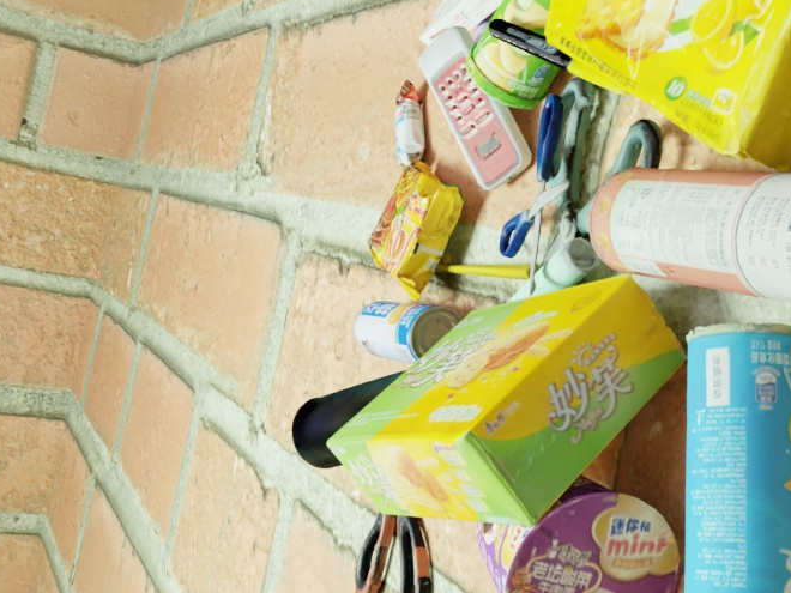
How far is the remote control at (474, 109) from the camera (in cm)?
91.3
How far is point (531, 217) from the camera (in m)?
0.803
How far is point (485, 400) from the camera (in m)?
0.686
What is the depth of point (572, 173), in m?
0.774
